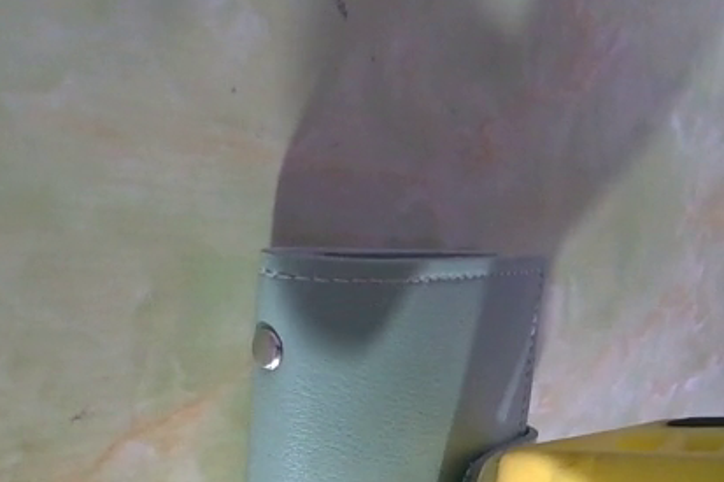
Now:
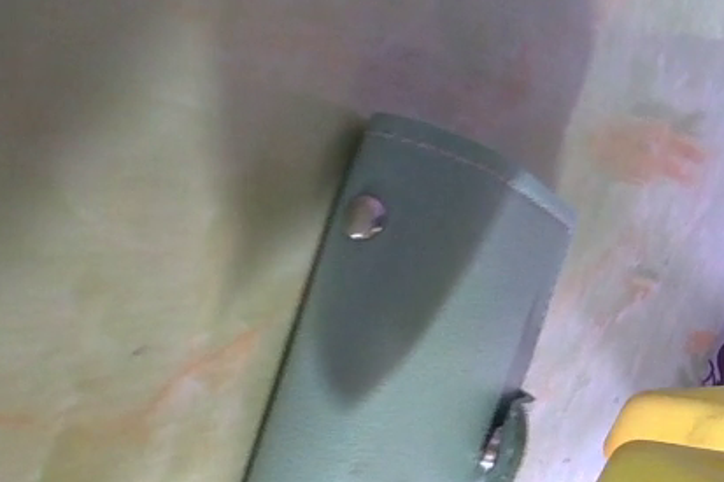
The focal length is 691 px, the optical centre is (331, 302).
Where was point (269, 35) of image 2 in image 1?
[178, 144]
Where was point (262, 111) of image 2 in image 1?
[180, 206]
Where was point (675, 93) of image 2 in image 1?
[706, 151]
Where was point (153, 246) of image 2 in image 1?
[82, 325]
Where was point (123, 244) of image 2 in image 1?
[52, 324]
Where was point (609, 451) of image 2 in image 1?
moved
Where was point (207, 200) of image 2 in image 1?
[133, 284]
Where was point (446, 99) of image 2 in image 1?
[391, 180]
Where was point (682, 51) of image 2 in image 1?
[704, 109]
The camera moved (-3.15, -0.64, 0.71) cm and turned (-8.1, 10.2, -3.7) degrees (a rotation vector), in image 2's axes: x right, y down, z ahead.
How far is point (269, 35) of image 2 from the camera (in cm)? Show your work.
Same point in image 1: (178, 144)
Lens distortion: small
Without the rotation = (178, 144) rotated by (8.1, -10.2, 3.7) degrees = (47, 9)
Disparity in x = 47 - 269 = -222 px
Pixels from centre = 47 - 331 = -284 px
Depth = (focal length * move right - pixels from centre * move ahead) / disparity = (691 * (-3.15) - (-284) * 0.71) / (-222) = (-2176.65 - (-201.64)) / (-222) = -1975.01 / (-222) = 8.9 cm
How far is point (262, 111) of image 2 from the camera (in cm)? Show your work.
Same point in image 1: (180, 206)
Lens distortion: small
Without the rotation = (180, 206) rotated by (8.1, -10.2, 3.7) degrees = (48, 80)
Disparity in x = 48 - 262 = -214 px
Pixels from centre = 48 - 331 = -283 px
Depth = (focal length * move right - pixels from centre * move ahead) / disparity = (691 * (-3.15) - (-283) * 0.71) / (-214) = (-2176.65 - (-200.93)) / (-214) = -1975.72 / (-214) = 9.2 cm
